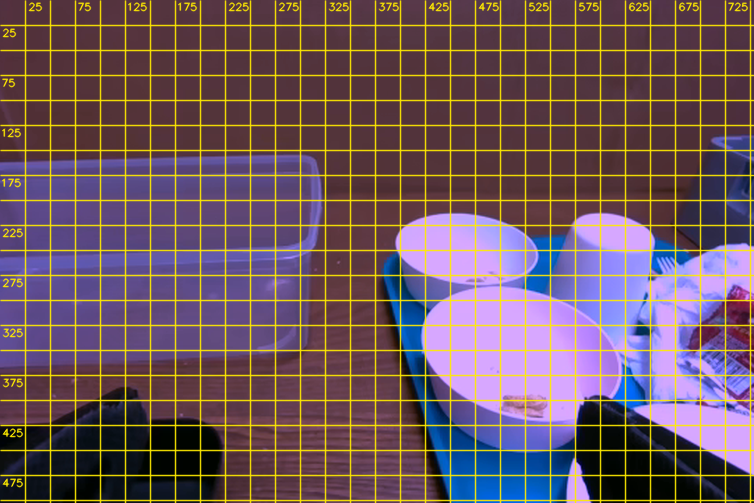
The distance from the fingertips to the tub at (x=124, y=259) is 237 mm.
